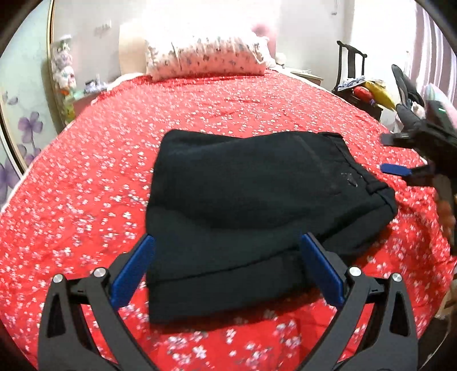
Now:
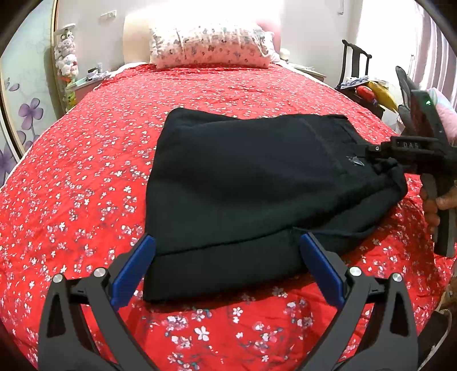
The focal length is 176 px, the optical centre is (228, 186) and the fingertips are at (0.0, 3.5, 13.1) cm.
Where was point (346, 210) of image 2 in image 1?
[339, 231]
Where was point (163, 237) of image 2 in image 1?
[162, 264]
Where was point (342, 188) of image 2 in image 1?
[336, 209]
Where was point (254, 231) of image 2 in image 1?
[248, 257]
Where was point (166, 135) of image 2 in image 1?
[160, 161]
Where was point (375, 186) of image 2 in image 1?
[368, 205]
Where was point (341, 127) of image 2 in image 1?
[335, 146]
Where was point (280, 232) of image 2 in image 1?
[273, 257]
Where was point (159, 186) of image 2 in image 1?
[157, 213]
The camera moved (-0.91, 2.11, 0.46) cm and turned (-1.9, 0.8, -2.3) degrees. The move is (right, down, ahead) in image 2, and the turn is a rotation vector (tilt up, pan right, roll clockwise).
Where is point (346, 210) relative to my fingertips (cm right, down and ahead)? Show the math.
In image 1: (339, 231)
Lens distortion: too large to triangulate
Depth: about 13.6 cm
Right of the camera: about 10.9 cm
Down from the camera: about 2.2 cm
From the fingertips = (right, down, depth) - fingertips = (10.9, 2.2, 13.6) - (0.0, 3.5, 13.1) = (10.9, -1.3, 0.5) cm
If I closed now, would that point be between the fingertips? no
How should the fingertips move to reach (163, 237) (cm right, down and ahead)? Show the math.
In image 1: (162, 264)
Lens distortion: too large to triangulate
Depth: about 11.6 cm
Right of the camera: about -4.6 cm
Down from the camera: about 3.6 cm
From the fingertips = (right, down, depth) - fingertips = (-4.6, 3.6, 11.6) - (0.0, 3.5, 13.1) = (-4.6, 0.1, -1.5) cm
If I closed now, would that point be between the fingertips? maybe
